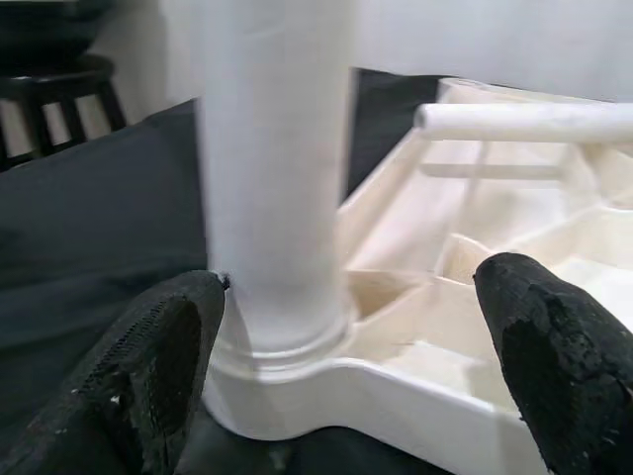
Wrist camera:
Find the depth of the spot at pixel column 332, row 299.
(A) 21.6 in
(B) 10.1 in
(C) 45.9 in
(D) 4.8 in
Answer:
(D) 4.8 in
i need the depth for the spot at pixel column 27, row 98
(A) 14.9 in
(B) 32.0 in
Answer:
(B) 32.0 in
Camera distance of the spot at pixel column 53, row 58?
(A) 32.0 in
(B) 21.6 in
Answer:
(A) 32.0 in
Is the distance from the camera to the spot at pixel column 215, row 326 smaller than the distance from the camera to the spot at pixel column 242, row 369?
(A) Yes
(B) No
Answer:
(A) Yes
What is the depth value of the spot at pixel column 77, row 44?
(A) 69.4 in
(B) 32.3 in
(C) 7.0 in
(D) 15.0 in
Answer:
(B) 32.3 in
